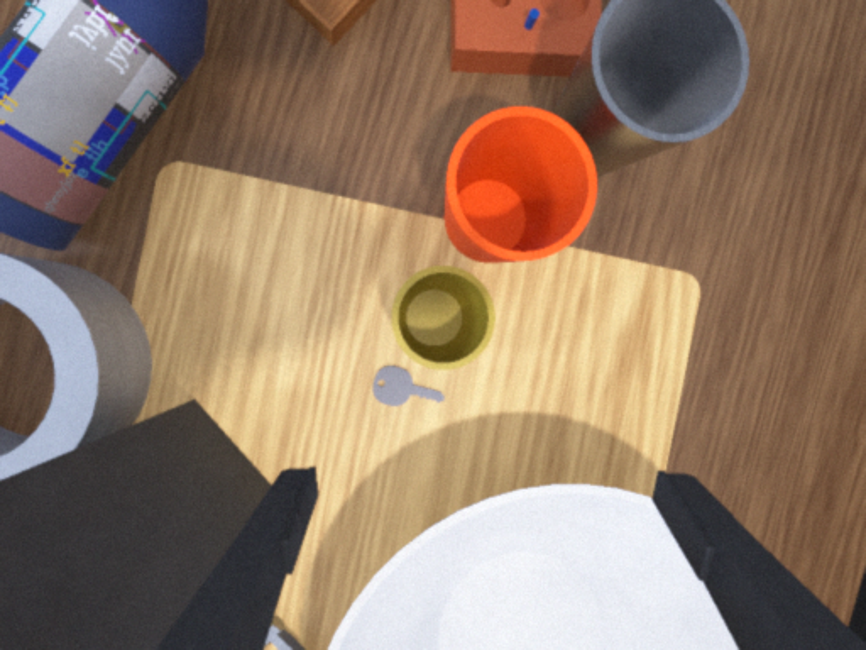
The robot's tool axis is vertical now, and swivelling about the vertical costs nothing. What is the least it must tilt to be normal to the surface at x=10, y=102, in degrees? 7
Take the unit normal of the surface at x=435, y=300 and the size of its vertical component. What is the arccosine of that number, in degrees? 1
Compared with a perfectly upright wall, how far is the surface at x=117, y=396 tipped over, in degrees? 0
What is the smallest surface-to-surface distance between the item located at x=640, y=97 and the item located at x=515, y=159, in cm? 0.8
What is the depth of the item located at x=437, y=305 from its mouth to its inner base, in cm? 4.7
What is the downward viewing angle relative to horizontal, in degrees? 85
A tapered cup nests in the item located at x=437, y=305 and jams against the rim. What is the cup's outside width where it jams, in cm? 4.2
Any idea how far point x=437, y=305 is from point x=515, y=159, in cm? 8.7
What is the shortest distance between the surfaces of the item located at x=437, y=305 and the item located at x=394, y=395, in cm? 1.4
